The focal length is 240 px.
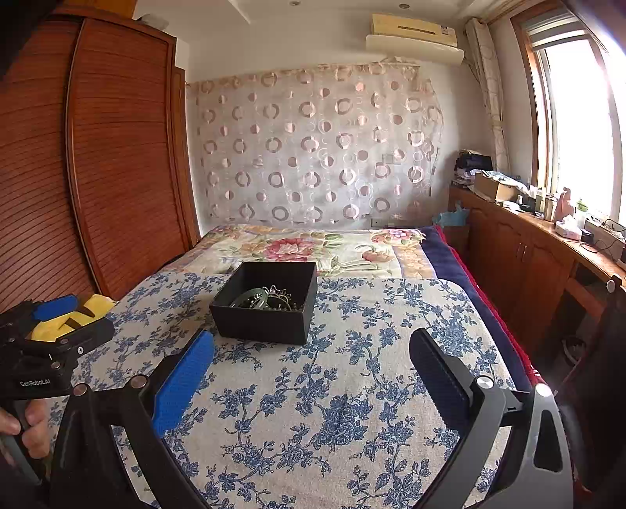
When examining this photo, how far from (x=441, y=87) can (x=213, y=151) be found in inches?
88.47

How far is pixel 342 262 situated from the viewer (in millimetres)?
1140

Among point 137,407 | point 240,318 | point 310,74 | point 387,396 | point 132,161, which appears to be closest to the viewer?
point 137,407

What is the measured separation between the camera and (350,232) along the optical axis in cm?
145.8

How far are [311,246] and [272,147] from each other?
1.194m

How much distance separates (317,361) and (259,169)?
2097 millimetres

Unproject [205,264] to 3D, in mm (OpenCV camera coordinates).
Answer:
(-516, -2, 1102)

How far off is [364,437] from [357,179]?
2.083 m

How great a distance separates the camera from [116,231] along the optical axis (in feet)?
2.668

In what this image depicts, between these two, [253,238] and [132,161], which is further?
[253,238]

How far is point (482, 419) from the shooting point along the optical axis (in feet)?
0.144

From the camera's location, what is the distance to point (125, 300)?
0.403 metres

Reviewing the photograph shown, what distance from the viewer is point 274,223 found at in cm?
227.9

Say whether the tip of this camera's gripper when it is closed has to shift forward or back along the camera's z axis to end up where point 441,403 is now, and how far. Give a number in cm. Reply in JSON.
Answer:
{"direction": "back", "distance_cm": 6.1}

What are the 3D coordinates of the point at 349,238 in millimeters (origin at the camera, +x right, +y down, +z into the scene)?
(220, -149, 1379)

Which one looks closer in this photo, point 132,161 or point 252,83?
point 132,161

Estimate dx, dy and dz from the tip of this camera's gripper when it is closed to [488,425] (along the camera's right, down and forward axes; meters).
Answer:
(0.048, 0.008, -0.088)

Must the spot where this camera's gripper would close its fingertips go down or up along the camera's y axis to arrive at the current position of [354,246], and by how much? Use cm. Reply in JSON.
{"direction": "up", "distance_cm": 13.6}

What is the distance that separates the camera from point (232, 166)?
2.063m

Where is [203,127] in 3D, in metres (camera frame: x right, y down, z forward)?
(-1.047, -1.324, 1.899)

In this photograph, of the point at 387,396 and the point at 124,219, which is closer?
the point at 387,396

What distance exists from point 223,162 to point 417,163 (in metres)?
1.784

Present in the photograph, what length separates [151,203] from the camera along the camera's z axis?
1043 mm

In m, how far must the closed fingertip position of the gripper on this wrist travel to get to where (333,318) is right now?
0.226

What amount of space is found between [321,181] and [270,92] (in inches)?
38.31

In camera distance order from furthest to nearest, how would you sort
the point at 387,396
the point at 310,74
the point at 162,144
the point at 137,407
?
1. the point at 310,74
2. the point at 162,144
3. the point at 387,396
4. the point at 137,407

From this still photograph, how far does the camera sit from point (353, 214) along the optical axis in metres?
2.164
